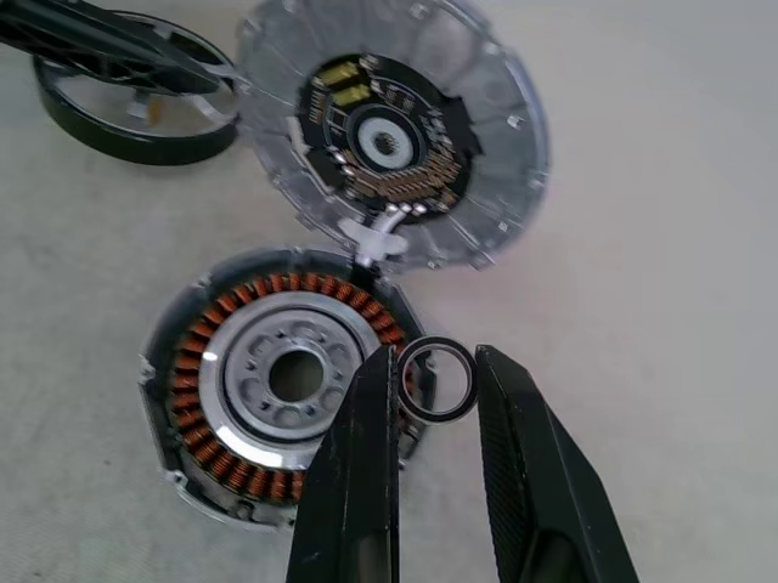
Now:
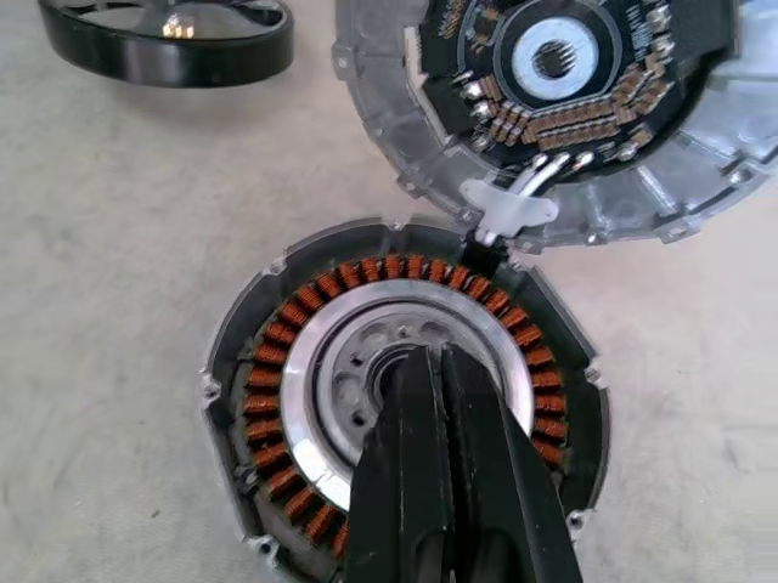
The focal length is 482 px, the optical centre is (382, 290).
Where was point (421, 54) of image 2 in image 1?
[302, 132]
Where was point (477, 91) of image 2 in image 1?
[342, 159]
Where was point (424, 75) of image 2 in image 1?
[307, 146]
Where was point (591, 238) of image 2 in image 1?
[432, 264]
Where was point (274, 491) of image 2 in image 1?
[191, 443]
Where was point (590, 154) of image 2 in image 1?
[422, 206]
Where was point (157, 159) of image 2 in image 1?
[122, 189]
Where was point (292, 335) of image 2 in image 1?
[211, 332]
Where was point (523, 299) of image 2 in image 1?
[392, 308]
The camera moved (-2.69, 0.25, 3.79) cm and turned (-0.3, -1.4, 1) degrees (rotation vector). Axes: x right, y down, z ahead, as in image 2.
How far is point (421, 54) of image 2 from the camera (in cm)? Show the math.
In image 1: (302, 132)
Lens distortion: small
Without the rotation = (302, 132) rotated by (0.3, 1.4, -1) degrees = (311, 131)
Disparity in x = 311 - 421 = -110 px
Pixels from centre = 311 - 382 = -71 px
Depth = (focal length * move right - pixels from centre * move ahead) / disparity = (482 * (-2.69) - (-71) * 3.79) / (-110) = (-1296.58 - (-269.09)) / (-110) = -1027.49 / (-110) = 9.3 cm
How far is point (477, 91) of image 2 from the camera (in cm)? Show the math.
In image 1: (342, 159)
Lens distortion: small
Without the rotation = (342, 159) rotated by (0.3, 1.4, -1) degrees = (351, 157)
Disparity in x = 351 - 477 = -126 px
Pixels from centre = 351 - 382 = -31 px
Depth = (focal length * move right - pixels from centre * move ahead) / disparity = (482 * (-2.69) - (-31) * 3.79) / (-126) = (-1296.58 - (-117.49)) / (-126) = -1179.09 / (-126) = 9.4 cm
